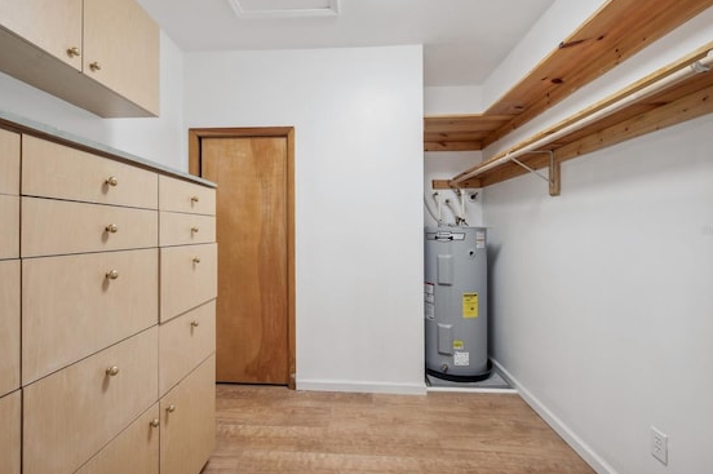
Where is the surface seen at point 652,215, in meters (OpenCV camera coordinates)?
(1.14, -0.09, 1.35)

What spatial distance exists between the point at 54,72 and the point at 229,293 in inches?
64.4

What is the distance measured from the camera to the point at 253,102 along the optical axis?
232 cm

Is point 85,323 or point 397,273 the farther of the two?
point 397,273

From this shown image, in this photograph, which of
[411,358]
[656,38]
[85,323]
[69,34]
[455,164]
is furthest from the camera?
[455,164]

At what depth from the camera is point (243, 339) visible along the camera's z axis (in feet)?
7.83

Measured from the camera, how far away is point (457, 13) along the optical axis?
1.95 meters

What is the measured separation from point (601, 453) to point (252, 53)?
122 inches

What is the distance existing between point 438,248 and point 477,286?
403 mm

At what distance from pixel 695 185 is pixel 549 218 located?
2.91 ft

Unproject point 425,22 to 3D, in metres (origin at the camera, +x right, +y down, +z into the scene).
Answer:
(0.42, -1.33, 2.03)

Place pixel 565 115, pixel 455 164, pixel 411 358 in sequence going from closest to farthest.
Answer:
pixel 565 115 → pixel 411 358 → pixel 455 164

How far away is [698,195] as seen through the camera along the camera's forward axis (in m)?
1.18

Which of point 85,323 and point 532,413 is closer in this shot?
point 85,323

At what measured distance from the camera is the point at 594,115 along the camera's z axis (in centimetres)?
131

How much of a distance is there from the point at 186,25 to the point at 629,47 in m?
2.37

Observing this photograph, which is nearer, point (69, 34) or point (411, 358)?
point (69, 34)

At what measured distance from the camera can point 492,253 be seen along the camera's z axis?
2867mm

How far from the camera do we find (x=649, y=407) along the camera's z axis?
1.38 m

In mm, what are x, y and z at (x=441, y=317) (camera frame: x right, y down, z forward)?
(628, 606, 2538)

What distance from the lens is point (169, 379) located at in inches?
45.0

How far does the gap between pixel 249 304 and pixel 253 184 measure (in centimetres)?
90

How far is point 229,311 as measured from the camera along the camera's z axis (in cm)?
238
